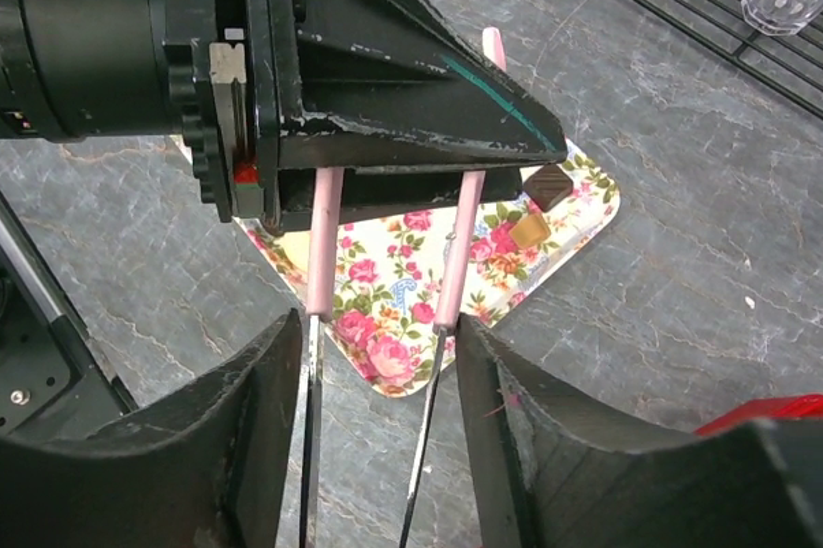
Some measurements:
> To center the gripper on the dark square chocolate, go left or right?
Right
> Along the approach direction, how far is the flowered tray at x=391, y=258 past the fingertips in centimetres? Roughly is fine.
16 cm
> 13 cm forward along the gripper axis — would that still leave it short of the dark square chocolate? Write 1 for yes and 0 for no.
1
